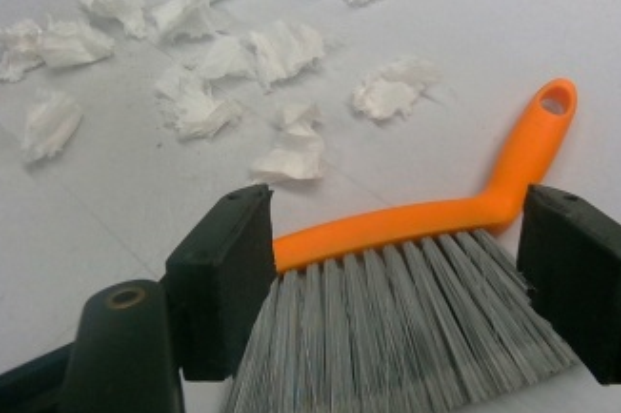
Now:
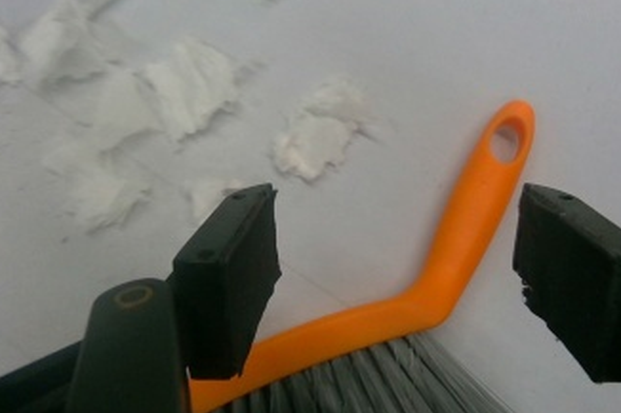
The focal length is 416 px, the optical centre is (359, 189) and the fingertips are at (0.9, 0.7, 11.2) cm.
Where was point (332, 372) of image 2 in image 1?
[402, 253]
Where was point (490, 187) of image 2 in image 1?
[544, 128]
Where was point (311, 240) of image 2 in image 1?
[380, 166]
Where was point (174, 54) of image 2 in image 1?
[274, 26]
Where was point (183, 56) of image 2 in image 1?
[282, 27]
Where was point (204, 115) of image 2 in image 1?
[297, 64]
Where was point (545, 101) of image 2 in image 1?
[584, 88]
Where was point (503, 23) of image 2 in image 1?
[544, 37]
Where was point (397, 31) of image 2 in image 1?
[456, 34]
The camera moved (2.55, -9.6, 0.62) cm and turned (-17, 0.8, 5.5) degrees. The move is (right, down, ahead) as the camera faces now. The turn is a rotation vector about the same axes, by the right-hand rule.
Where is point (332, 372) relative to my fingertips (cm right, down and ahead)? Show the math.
Match in image 1: (402, 253)
Lens distortion: small
Corrected for the turn = (402, 253) rotated by (17, -0.8, -5.5) degrees = (396, 125)
Shift in y = 125 - 372 = -247 px
Pixels from centre = 125 - 189 = -64 px
Depth = (focal length · move down - pixels from centre · move ahead) / shift = (416 · (-9.6) - (-64) · 0.62) / (-247) = (-3993.6 - (-39.68)) / (-247) = -3953.92 / (-247) = 16.0 cm
Right of the camera = (x - centre x) · depth / focal length = (332 - 359) · 16.0 / 416 = -1.0 cm
Down from the camera = (y - centre y) · depth / focal length = (372 - 189) · 16.0 / 416 = 7.0 cm
From the fingertips = (right, down, depth) - fingertips = (-1.0, 7.0, 16.0) - (0.9, 0.7, 11.2) = (-1.9, 6.3, 4.8) cm
Is that point where the fingertips would close? no
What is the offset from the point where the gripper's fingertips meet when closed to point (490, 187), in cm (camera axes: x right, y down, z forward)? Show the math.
Match in image 1: (544, 128)
Lens distortion: small
Corrected for the turn = (544, 128) rotated by (17, -0.8, -5.5) degrees = (542, -27)
Shift in y = -27 - 187 = -214 px
Pixels from centre = -27 - 189 = -216 px
Depth = (focal length · move down - pixels from centre · move ahead) / shift = (416 · (-9.6) - (-216) · 0.62) / (-214) = (-3993.6 - (-133.92)) / (-214) = -3859.68 / (-214) = 18.0 cm
Right of the camera = (x - centre x) · depth / focal length = (490 - 359) · 18.0 / 416 = 5.7 cm
Down from the camera = (y - centre y) · depth / focal length = (187 - 189) · 18.0 / 416 = -0.1 cm
From the fingertips = (right, down, depth) - fingertips = (5.7, -0.1, 18.0) - (0.9, 0.7, 11.2) = (4.8, -0.8, 6.8) cm
Is that point where the fingertips would close? no
